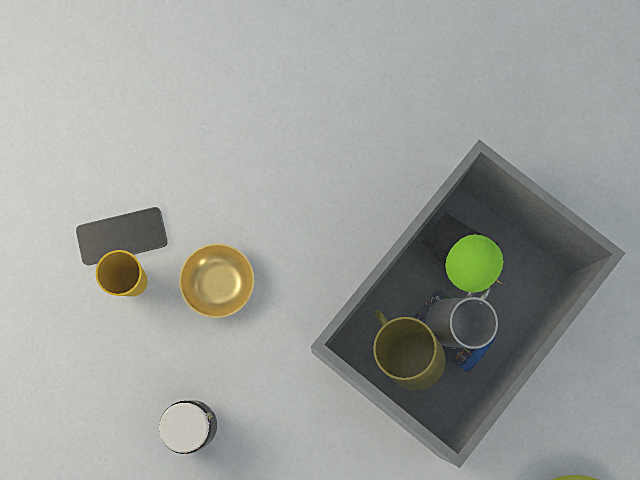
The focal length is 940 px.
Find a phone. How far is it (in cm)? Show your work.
Location: (122, 234)
Opposite edges: (79, 246), (163, 226)
Size in pixels = √((163 − 79)² + (246 − 226)²) = 86 px
True size ≈ 13.9 cm
Depth = focal length × true size ÷ size in pixels = 940 × 13.9 ÷ 86 = 151.9 cm
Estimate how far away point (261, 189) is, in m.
1.557
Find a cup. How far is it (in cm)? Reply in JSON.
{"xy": [121, 274], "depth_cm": 152.9}
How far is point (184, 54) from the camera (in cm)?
159.4
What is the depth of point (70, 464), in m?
1.484
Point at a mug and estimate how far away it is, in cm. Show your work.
Location: (466, 321)
Opposite edges: (432, 331), (495, 314)
Size in pixels = √((495 − 432)² + (331 − 314)²) = 65 px
True size ≈ 9.5 cm
Depth = focal length × true size ÷ size in pixels = 940 × 9.5 ÷ 65 = 137.4 cm
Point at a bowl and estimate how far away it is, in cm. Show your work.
Location: (216, 280)
Opposite edges: (179, 280), (253, 280)
Size in pixels = 253 − 179 = 74 px
True size ≈ 11.8 cm
Depth = focal length × true size ÷ size in pixels = 940 × 11.8 ÷ 74 = 149.9 cm
